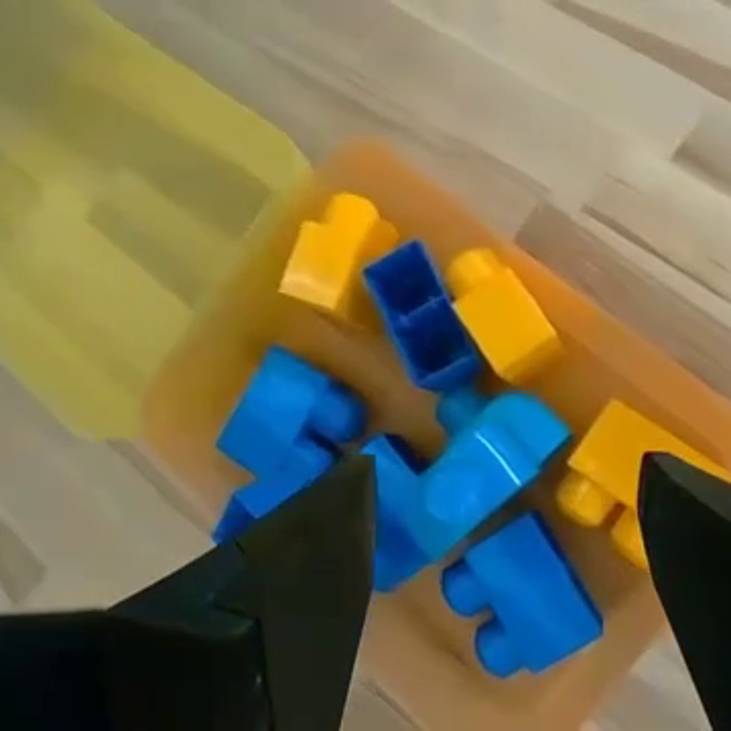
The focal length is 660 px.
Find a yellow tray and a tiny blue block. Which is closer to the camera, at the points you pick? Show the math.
Yellow tray: pixel (63, 183), depth ≈ 43.8 cm
Tiny blue block: pixel (403, 281), depth ≈ 32.1 cm
Comparison: 32.1 < 43.8
Closer to the camera: tiny blue block
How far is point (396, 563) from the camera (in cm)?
31.6
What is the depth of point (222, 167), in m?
0.411
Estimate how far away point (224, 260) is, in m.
0.402
